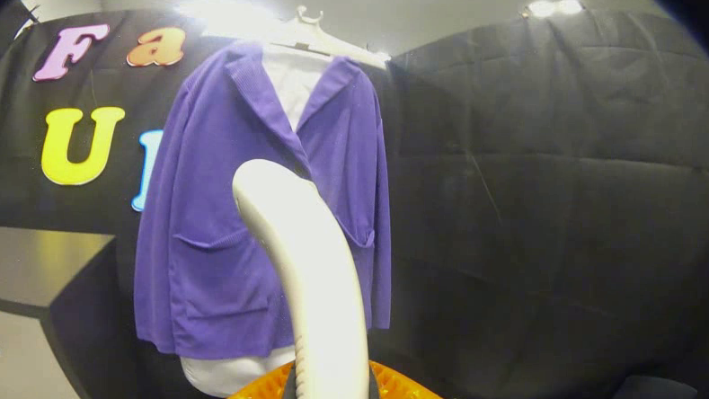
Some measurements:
Looking at this photo, what's the depth of the spot at pixel x=130, y=177? Report lengths in inches.
=> 26.5 inches.
Which is closer: the spot at pixel x=125, y=277, the spot at pixel x=552, y=290?
=> The spot at pixel x=552, y=290.
So how much further back is the spot at pixel x=498, y=186 than the spot at pixel x=225, y=382, then? Report lengths in inches.
=> 13.7 inches.
Need depth of the spot at pixel x=486, y=198 from the camera. Report lengths in inches.
=> 27.5 inches.
camera to the spot at pixel x=133, y=59 distance pls
Report lengths in inches.
=> 25.4 inches.
